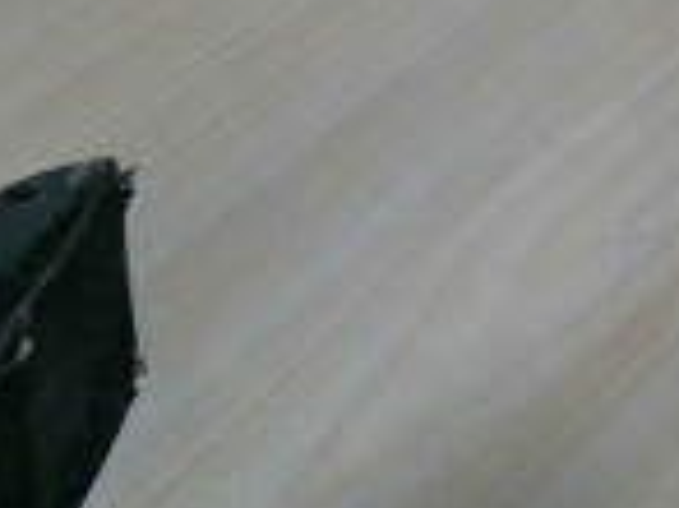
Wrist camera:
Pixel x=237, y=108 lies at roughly 0.18 meters from the camera.
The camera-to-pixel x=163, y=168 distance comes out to 0.17 meters.
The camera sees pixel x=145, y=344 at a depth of 0.15 meters.
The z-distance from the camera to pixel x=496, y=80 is 0.18 meters.
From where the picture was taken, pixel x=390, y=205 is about 0.16 meters away.
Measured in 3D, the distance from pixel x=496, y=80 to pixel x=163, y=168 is 0.06 meters.
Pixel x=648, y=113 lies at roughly 0.17 meters from the camera.
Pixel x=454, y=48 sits 0.18 meters from the camera.
